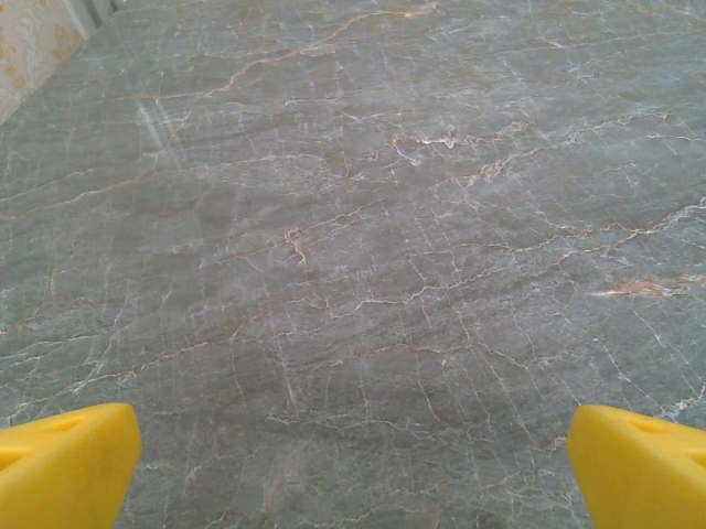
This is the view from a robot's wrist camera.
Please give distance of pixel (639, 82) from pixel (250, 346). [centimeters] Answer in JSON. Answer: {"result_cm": 28.5}
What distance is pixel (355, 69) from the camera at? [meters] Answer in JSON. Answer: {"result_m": 0.304}
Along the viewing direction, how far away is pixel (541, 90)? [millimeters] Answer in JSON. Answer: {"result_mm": 273}
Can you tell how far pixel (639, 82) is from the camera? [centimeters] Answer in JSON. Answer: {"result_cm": 27.2}
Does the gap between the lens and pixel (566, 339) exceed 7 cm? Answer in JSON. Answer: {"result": true}
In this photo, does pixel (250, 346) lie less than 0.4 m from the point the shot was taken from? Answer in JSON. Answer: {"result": true}
